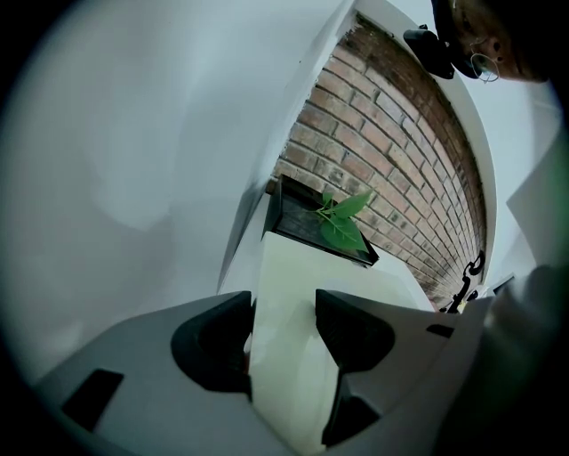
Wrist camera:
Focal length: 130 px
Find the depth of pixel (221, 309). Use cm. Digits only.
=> 5.8
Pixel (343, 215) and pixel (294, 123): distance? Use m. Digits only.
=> 0.313
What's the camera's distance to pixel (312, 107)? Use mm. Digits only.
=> 308
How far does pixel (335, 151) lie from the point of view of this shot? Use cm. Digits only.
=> 37.4
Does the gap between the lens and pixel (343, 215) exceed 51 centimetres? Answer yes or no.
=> no
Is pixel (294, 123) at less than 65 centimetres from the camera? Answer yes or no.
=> yes
